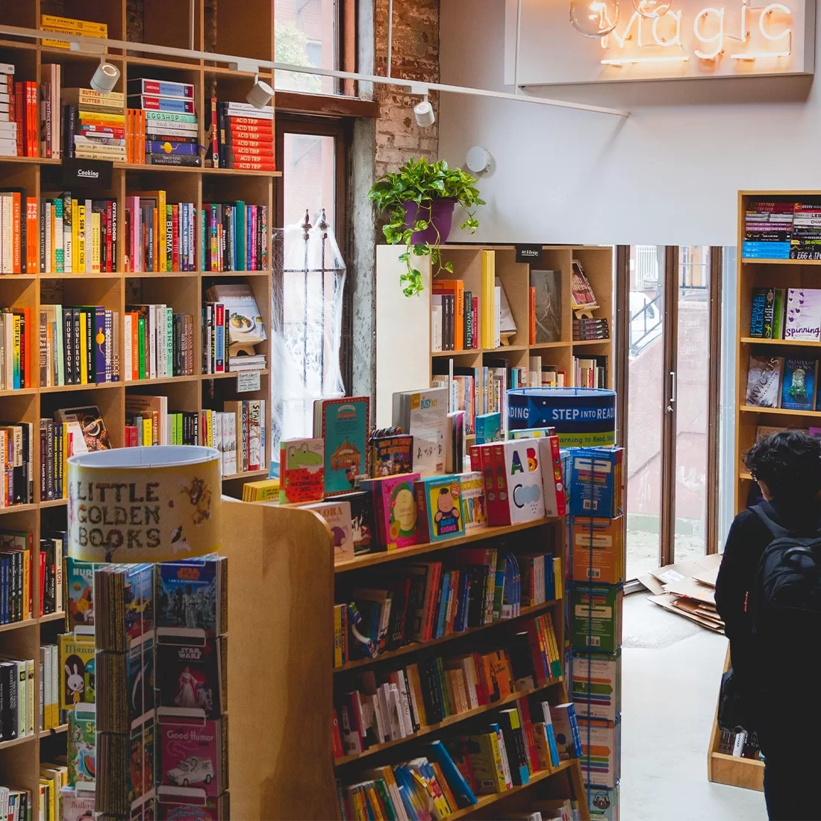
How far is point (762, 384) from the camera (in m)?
6.020
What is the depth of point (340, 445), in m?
3.951
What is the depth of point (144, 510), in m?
3.416
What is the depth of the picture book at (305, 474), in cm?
386.3
